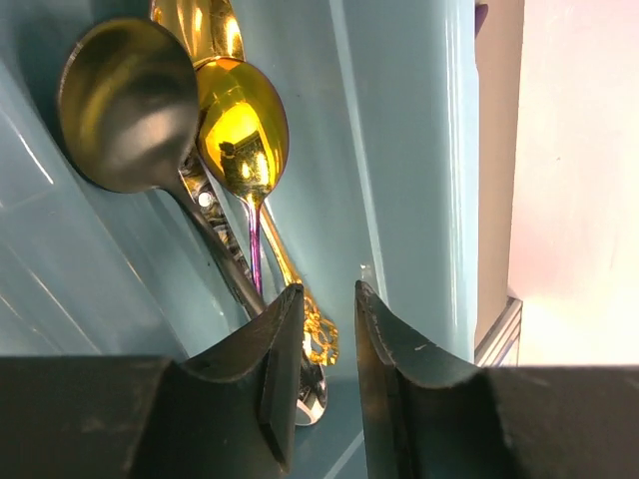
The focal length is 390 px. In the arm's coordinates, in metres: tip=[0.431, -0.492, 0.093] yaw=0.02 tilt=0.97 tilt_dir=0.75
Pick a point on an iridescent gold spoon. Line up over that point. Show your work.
Iridescent gold spoon: at (243, 137)
Where the gripper would land: (258, 263)
Gap right in the picture: about -0.012 m
Gap up in the picture: about 0.057 m
Picture right, in the arm's axes = (cos(yaw), sin(yaw)) = (cos(0.02), sin(0.02)) = (1.000, 0.020)
Picture up, in the arm's axes = (-sin(yaw), cos(yaw)) = (-0.020, 1.000)
Move = gap right * picture right + gap up * picture up = -0.012 * (1.000, 0.020) + 0.057 * (-0.020, 1.000) = (-0.013, 0.057) m
Target = tip + move = (0.431, -0.492) + (-0.013, 0.057) = (0.418, -0.435) m
Distance to move = sqrt((-0.013)^2 + 0.057^2) = 0.058 m
Lined up before the move (within 0.02 m)? 0.058 >= 0.02, so no
